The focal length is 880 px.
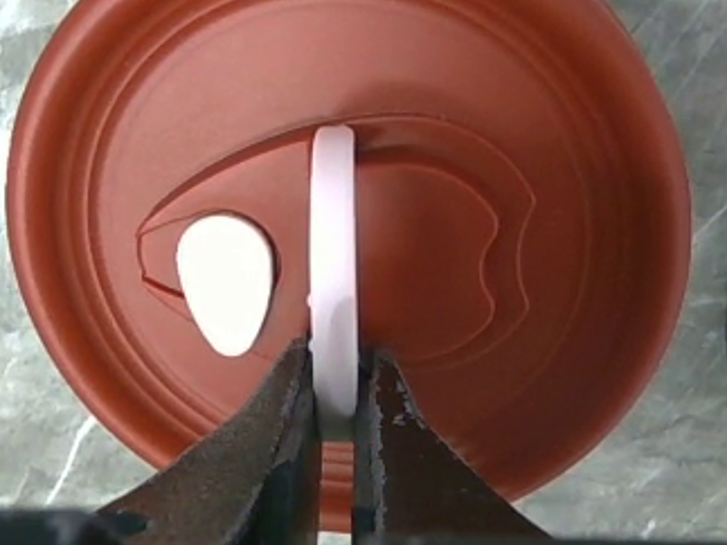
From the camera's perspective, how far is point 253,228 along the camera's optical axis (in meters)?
0.142

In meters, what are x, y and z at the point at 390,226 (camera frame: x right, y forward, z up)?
(0.004, 0.140, 0.007)

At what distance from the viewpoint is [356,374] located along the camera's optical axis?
0.125 m

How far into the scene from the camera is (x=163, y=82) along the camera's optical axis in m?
0.137

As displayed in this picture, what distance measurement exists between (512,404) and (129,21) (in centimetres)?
8.9

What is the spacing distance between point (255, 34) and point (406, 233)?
0.038m

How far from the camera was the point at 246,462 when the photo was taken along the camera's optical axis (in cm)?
9.3

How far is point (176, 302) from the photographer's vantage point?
0.151m

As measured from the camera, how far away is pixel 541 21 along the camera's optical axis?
12.6cm

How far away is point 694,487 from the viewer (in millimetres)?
270

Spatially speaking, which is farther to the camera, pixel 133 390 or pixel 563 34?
pixel 133 390

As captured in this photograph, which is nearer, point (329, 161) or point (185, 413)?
point (329, 161)

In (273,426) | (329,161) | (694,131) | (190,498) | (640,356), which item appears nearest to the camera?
(190,498)

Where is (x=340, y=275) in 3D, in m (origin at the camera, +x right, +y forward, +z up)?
(-0.003, 0.123, 0.000)

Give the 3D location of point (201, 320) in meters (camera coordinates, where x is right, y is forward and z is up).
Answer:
(-0.027, 0.150, -0.008)

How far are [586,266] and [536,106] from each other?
0.028 metres

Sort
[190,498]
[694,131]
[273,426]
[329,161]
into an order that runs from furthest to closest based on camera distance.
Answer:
[694,131] → [329,161] → [273,426] → [190,498]

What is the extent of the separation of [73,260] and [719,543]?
134 mm

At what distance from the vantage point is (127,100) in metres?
0.139

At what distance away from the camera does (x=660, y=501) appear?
0.272 metres

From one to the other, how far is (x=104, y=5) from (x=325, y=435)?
0.074 metres

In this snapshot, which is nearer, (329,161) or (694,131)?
(329,161)
